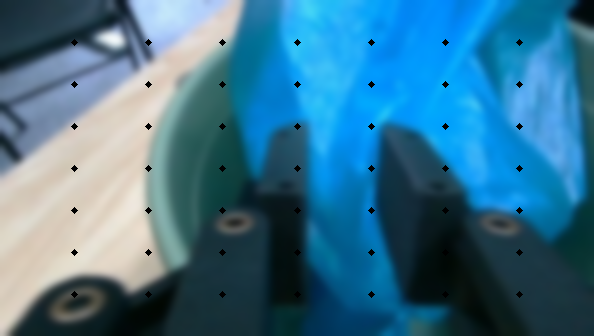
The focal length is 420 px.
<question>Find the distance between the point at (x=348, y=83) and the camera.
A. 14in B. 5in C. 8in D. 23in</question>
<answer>B</answer>
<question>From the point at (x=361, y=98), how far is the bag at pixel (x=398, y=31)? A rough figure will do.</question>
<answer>1in</answer>
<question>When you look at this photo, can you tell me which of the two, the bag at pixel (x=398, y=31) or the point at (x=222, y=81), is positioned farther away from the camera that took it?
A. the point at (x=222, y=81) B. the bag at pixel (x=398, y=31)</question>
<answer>A</answer>
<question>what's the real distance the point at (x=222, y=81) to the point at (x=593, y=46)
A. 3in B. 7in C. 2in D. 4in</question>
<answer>B</answer>
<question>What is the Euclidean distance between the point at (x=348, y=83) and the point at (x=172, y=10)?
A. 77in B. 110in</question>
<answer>A</answer>
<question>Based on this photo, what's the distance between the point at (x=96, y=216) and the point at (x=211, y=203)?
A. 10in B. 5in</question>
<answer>A</answer>
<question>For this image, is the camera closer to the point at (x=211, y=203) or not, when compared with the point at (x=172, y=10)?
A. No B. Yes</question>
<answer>B</answer>
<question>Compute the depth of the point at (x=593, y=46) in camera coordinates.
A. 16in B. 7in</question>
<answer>B</answer>
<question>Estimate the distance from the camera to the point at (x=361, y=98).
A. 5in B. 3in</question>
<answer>A</answer>
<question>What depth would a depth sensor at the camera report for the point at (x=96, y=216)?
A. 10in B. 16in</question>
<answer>B</answer>
